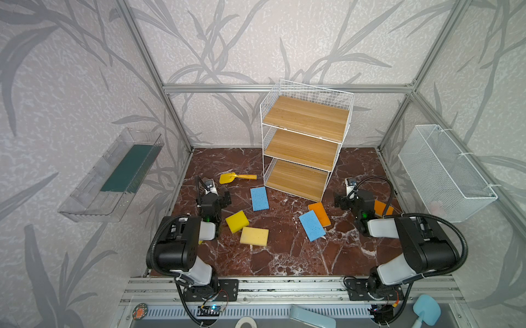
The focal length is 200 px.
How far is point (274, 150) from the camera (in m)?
0.887
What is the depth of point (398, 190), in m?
1.099
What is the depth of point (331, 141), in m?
0.694
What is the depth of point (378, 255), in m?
0.842
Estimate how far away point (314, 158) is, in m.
0.854
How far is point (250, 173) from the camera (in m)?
1.117
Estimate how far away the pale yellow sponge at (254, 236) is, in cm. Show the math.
Actual span ≈ 11.8 cm
Endpoints: (241, 234), (268, 237)
Span in the image = √((268 − 241)² + (237 − 234)²) = 27 px
Depth = focal length × actual span ÷ span in the image = 200 × 11.8 ÷ 27 = 87.4 cm
